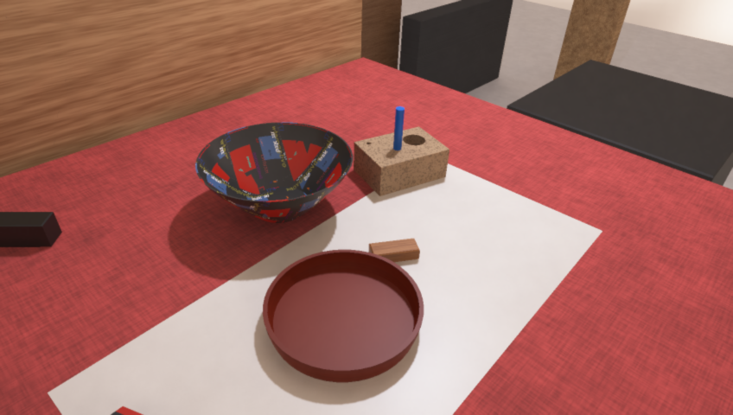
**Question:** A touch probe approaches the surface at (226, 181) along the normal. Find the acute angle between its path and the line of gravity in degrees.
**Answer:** 50

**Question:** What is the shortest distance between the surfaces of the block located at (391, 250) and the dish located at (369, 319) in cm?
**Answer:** 0.6

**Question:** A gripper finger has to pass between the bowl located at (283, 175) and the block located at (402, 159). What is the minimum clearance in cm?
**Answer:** 4.3

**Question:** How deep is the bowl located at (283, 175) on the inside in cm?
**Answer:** 6.5

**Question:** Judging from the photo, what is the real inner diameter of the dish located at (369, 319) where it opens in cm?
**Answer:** 14.0

